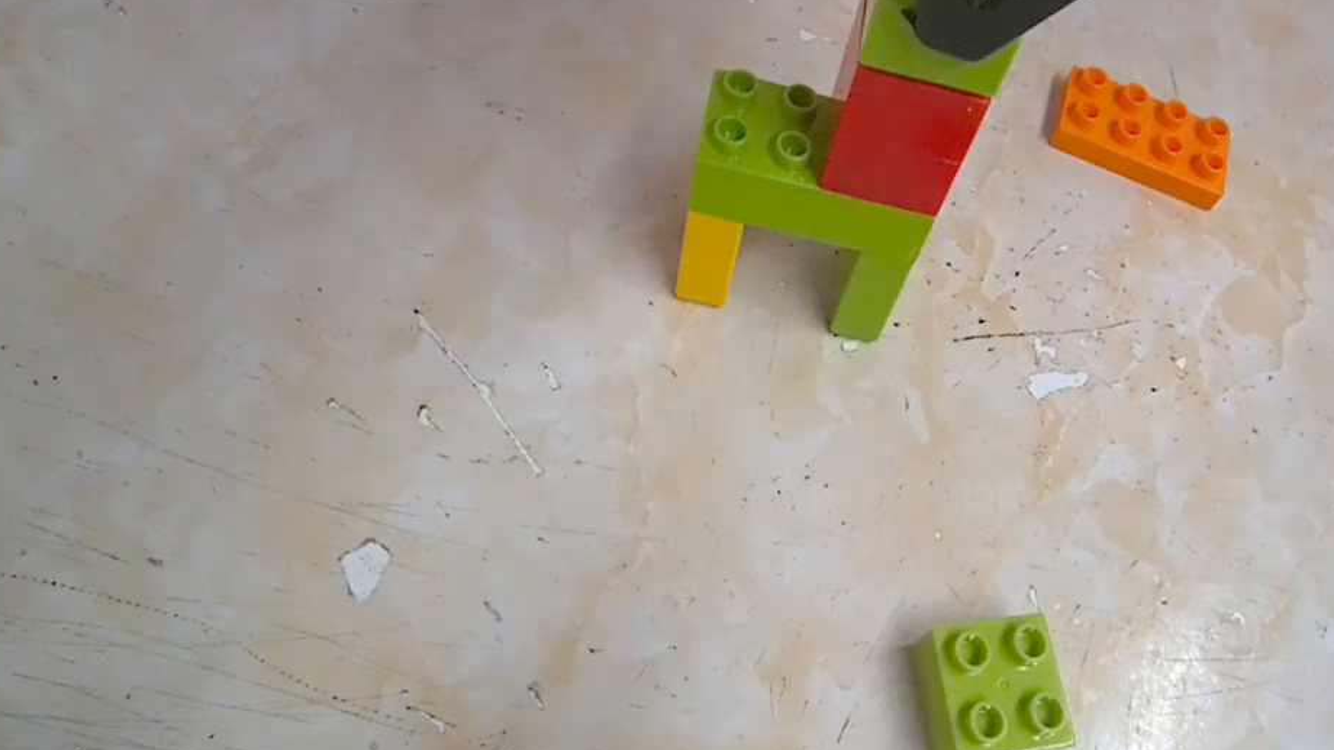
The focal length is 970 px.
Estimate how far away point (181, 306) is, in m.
0.261
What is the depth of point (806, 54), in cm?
34.6
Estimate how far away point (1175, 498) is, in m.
0.298
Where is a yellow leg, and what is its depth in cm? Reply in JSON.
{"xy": [709, 257], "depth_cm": 27.6}
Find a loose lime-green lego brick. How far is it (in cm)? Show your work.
Position in the image: (992, 692)
Opposite edges: (923, 703), (1061, 676)
Size in the image = √((1061 - 923)² + (703 - 676)²) = 141 px
True size ≈ 3.6 cm
Depth = focal length · true size / size in the image = 970 · 3.6 / 141 = 24.8 cm
